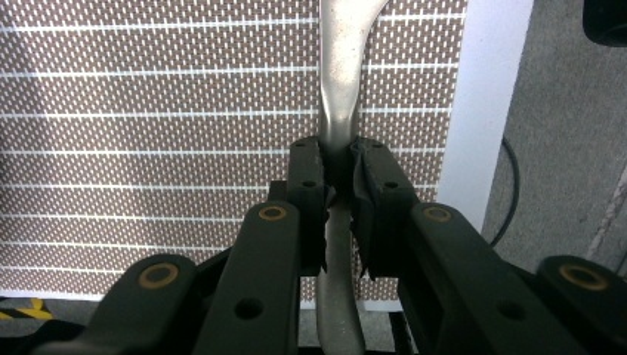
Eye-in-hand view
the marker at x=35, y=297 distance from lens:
No marker in this image.
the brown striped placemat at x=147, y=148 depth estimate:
11.5 cm.
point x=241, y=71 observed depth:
10.4 cm.
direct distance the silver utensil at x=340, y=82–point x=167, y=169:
7.1 cm.
